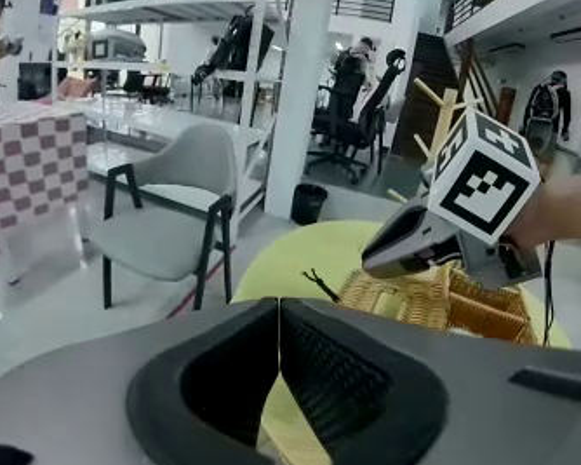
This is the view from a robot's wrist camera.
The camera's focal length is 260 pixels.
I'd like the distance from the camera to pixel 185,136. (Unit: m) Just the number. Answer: 1.003
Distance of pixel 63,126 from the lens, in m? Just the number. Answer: 0.942
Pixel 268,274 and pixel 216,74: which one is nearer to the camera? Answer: pixel 268,274
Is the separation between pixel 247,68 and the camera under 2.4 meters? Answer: Yes
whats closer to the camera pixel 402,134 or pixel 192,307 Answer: pixel 192,307
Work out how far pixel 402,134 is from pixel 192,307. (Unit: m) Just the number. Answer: 3.431
